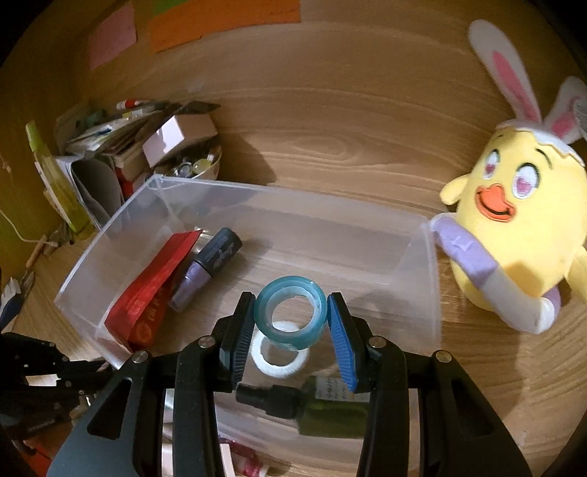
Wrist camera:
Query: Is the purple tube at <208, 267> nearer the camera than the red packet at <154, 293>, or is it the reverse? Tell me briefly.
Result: The red packet, I think.
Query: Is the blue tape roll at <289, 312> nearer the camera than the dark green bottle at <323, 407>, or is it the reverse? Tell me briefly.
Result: The dark green bottle, I think.
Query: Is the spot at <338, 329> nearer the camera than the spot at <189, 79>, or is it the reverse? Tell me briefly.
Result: The spot at <338, 329>, I think.
